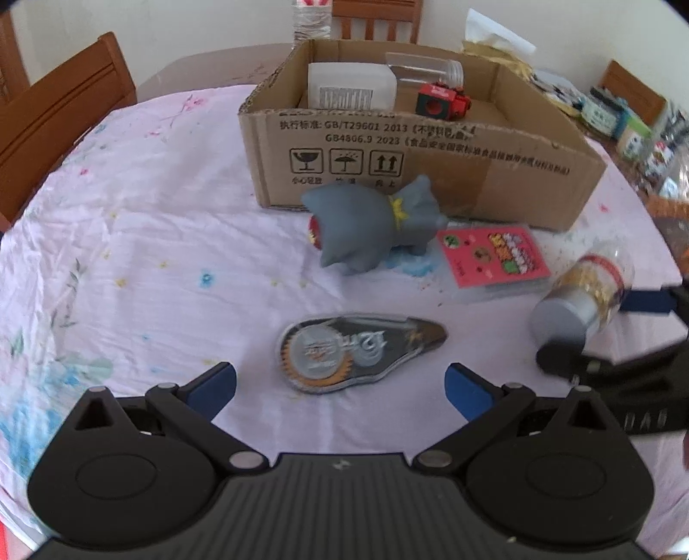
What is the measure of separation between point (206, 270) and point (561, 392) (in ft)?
0.754

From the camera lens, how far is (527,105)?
0.256 meters

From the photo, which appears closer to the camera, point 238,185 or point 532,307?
point 532,307

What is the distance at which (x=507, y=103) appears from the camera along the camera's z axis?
300 millimetres

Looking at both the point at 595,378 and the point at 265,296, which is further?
the point at 265,296

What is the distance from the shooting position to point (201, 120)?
29.8 centimetres

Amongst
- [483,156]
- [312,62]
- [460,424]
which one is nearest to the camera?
[460,424]

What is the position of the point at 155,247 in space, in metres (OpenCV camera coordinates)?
(-0.130, -0.030, 0.197)

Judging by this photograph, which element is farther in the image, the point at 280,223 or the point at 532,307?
the point at 280,223

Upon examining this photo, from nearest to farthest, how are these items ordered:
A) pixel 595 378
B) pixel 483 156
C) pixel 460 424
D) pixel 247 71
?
pixel 595 378 < pixel 460 424 < pixel 483 156 < pixel 247 71

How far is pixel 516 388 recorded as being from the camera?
0.291ft

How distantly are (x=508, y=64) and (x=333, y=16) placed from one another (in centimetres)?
83.5

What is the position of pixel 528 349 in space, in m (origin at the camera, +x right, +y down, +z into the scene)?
(0.111, 0.036, 0.164)

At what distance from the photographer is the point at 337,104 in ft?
0.870

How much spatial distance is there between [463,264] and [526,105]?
0.752ft

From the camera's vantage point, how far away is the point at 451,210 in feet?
0.686

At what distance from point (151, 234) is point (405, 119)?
0.614ft

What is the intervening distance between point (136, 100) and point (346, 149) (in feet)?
1.491

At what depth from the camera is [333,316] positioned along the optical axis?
169 mm

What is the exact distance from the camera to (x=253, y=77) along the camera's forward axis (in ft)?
1.270

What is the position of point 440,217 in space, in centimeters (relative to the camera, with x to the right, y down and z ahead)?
(5.4, -3.9, 16.6)

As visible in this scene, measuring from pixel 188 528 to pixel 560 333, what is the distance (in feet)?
0.596

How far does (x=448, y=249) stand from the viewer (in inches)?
7.51
